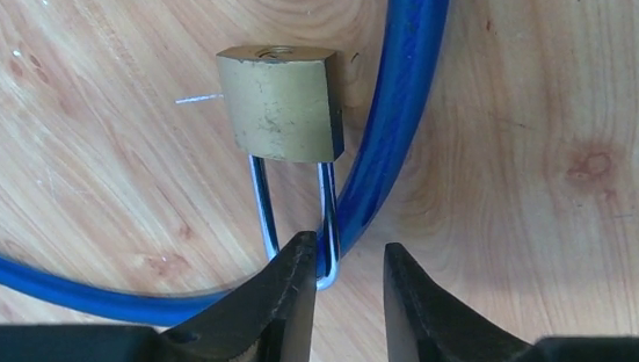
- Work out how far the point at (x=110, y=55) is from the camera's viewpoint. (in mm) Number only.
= 151
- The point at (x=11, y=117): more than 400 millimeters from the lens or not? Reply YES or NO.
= NO.
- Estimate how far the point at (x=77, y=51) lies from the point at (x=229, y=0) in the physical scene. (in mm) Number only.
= 60
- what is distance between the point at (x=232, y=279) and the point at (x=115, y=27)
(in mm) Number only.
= 102
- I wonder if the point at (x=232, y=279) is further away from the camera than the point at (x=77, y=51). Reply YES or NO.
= YES.
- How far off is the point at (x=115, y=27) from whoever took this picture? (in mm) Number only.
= 143
